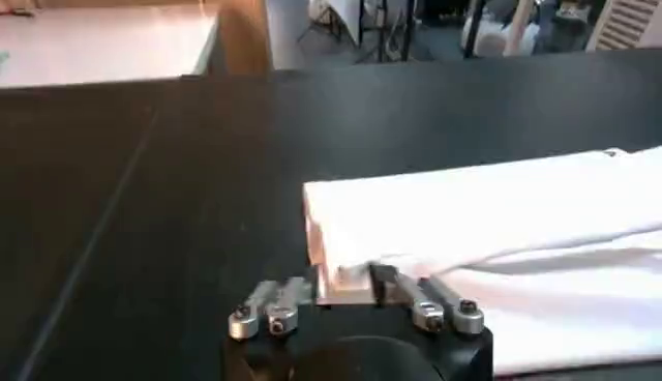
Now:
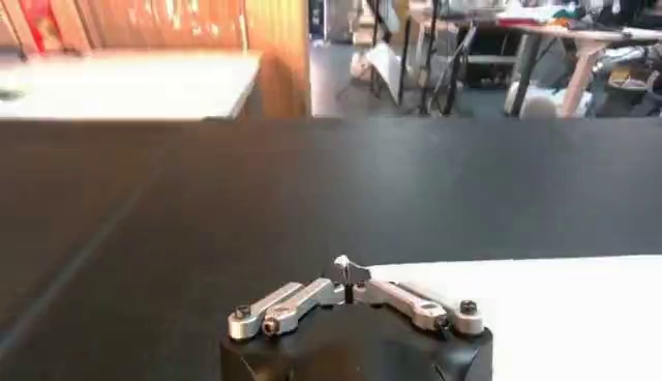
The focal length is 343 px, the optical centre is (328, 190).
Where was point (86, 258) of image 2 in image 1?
[121, 188]
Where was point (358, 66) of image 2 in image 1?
[316, 8]
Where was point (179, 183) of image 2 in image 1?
[174, 132]
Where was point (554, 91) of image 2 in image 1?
[503, 26]
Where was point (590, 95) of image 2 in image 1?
[537, 28]
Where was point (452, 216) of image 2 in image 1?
[383, 139]
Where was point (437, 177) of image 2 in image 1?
[375, 112]
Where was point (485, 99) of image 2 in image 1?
[442, 37]
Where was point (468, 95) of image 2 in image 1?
[425, 33]
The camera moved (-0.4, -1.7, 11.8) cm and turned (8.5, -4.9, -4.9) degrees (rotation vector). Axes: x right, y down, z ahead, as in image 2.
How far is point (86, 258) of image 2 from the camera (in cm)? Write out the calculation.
Match in image 1: (121, 188)
Lens distortion: small
With the camera's turn undone = (121, 188) rotated by (-8.5, 4.9, 4.9) degrees = (157, 222)
Disparity in x = 157 - 86 = 71 px
Pixels from centre = 157 - 328 = -171 px
Depth = (focal length × move right - pixels from centre × move ahead) / disparity = (343 × (-0.4) - (-171) × 11.8) / 71 = (-137.2 - (-2017.8)) / 71 = 1880.6 / 71 = 26.5 cm
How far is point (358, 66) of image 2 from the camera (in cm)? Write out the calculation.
Match in image 1: (316, 8)
Lens distortion: small
With the camera's turn undone = (316, 8) rotated by (-8.5, 4.9, 4.9) degrees = (358, 69)
Disparity in y = 69 - 66 = 3 px, too small to triangulate
Depth ≈ 399.8 cm
